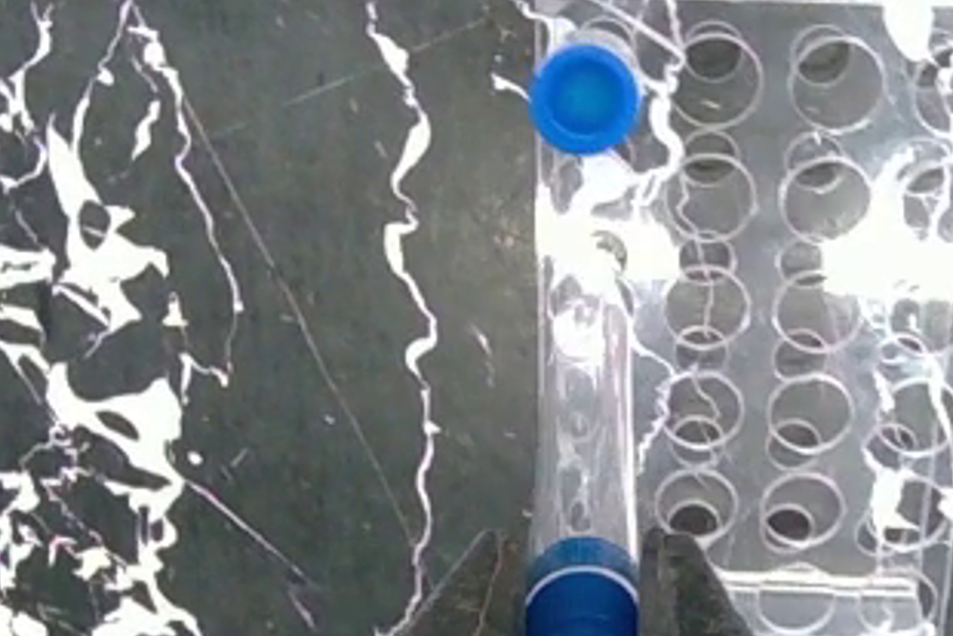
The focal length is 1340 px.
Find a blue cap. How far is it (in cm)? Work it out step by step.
Position in the image: (582, 84)
Endpoints: (585, 44), (585, 152)
Size in pixels = 152 - 44 = 108 px
Real size ≈ 1.2 cm
Depth = focal length × real size / size in pixels = 1340 × 1.2 / 108 = 14.9 cm
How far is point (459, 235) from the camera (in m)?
0.25
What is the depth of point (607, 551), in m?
0.14
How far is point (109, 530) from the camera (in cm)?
28.4
